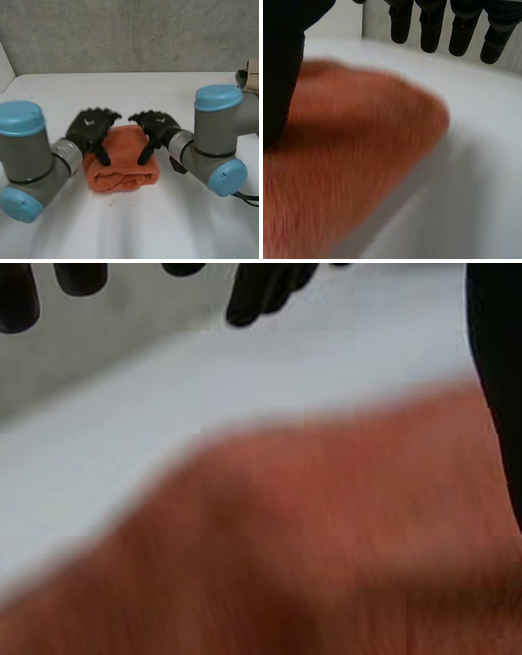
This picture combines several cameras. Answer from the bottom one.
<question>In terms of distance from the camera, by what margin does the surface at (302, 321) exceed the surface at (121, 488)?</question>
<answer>It's 11.0 inches farther away.</answer>
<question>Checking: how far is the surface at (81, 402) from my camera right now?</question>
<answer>26.6 inches from the camera.</answer>
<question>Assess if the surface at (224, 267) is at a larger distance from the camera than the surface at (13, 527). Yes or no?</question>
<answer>Yes.</answer>
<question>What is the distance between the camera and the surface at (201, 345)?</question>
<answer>The depth is 29.9 inches.</answer>
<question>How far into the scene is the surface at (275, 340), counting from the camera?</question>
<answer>About 25.9 inches.</answer>
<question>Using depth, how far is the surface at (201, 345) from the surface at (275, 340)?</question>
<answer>My estimate is 5.2 inches.</answer>
